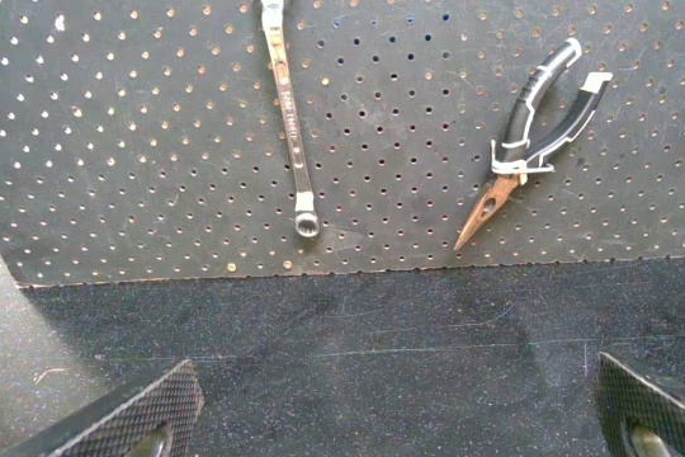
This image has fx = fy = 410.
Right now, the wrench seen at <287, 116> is 0.250 metres from the gripper tips.
